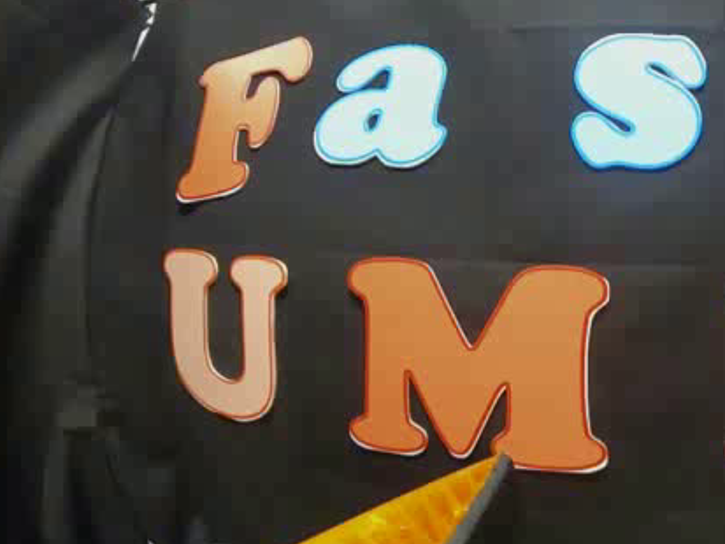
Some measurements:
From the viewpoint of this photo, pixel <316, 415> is 878 mm away.
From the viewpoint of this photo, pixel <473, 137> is 796 mm away.
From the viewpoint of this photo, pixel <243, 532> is 978 mm away.
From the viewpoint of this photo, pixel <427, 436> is 773 mm away.
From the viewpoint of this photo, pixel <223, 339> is 996 mm away.
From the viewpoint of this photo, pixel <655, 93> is 671 mm away.
